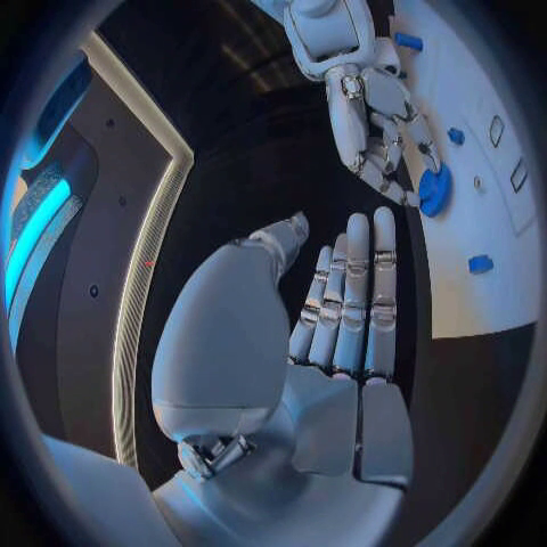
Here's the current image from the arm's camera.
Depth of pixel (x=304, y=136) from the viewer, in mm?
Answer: 713 mm.
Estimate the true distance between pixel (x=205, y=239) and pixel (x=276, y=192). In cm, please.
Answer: 45.8 cm.
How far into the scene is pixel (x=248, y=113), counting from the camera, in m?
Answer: 0.941 m.
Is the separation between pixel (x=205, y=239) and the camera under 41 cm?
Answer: No.
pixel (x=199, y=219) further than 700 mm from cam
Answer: Yes.
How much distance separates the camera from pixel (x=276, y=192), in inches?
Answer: 27.4 in.
